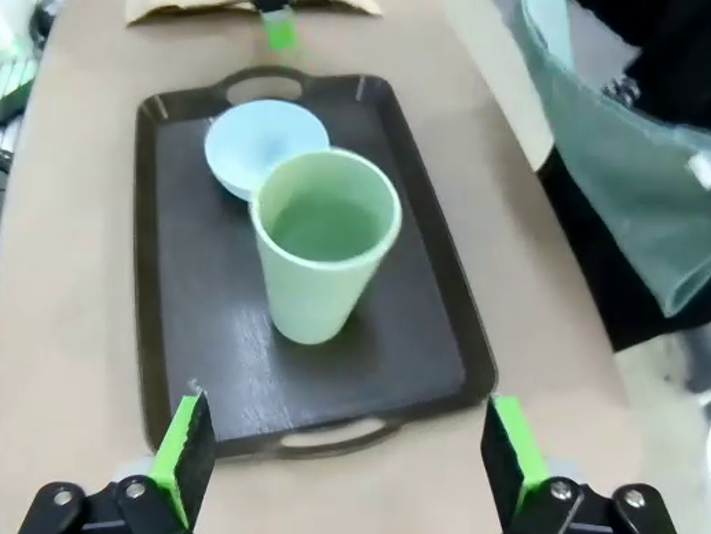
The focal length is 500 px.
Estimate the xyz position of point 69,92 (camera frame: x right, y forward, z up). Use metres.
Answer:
(-0.354, 0.523, 0.216)

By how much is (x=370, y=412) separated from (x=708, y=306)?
0.424 m

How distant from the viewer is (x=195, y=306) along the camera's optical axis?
417mm

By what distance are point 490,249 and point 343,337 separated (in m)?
0.179

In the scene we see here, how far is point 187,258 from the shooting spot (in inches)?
17.21

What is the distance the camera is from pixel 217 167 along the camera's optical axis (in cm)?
42.2

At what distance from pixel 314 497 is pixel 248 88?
1.461 ft

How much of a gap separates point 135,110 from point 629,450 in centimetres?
63.9

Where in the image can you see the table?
(61,225)

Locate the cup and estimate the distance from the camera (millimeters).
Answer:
(323, 240), 386 millimeters

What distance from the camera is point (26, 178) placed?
0.459 metres

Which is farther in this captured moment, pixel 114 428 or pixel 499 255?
pixel 499 255

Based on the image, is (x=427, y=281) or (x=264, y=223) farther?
(x=427, y=281)

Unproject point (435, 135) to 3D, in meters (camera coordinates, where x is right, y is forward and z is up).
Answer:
(0.092, 0.557, 0.151)

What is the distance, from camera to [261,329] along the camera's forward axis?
41.5 centimetres

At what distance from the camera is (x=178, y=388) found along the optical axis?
38.1cm

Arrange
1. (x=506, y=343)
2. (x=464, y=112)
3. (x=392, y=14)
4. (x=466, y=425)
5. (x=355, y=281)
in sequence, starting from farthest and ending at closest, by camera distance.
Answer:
(x=392, y=14) > (x=464, y=112) > (x=506, y=343) > (x=466, y=425) > (x=355, y=281)

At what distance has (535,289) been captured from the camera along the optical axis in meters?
0.477

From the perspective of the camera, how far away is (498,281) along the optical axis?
47.5 cm
